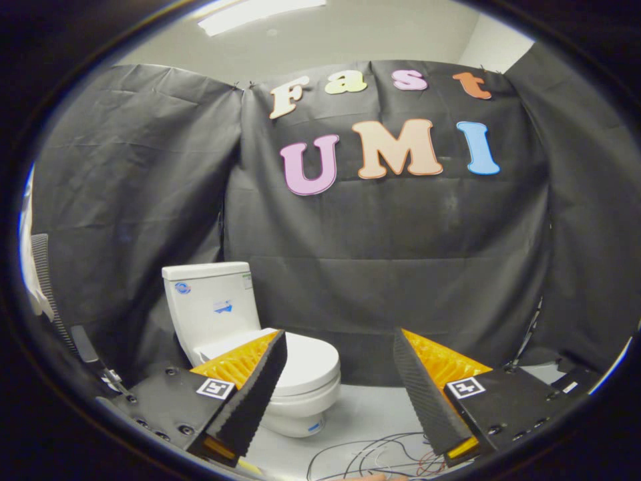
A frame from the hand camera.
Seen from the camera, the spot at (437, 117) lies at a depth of 28.1 in.
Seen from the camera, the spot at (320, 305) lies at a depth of 36.9 in.
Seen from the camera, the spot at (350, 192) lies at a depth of 34.3 in.
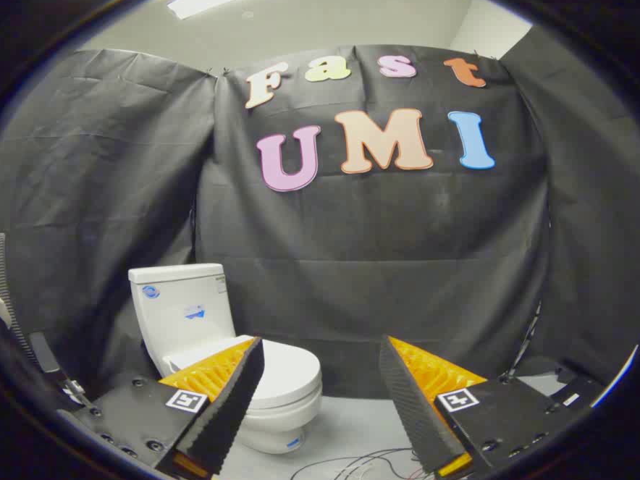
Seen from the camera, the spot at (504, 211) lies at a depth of 27.6 in.
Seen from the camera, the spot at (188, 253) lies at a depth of 38.4 in.
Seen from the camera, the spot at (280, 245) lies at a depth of 37.6 in.
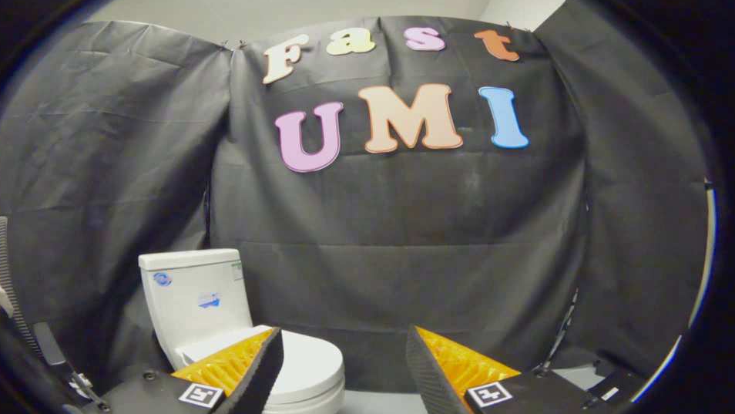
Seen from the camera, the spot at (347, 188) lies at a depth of 35.6 in.
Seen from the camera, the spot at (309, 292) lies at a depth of 35.5 in.
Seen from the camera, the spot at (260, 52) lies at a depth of 40.5 in.
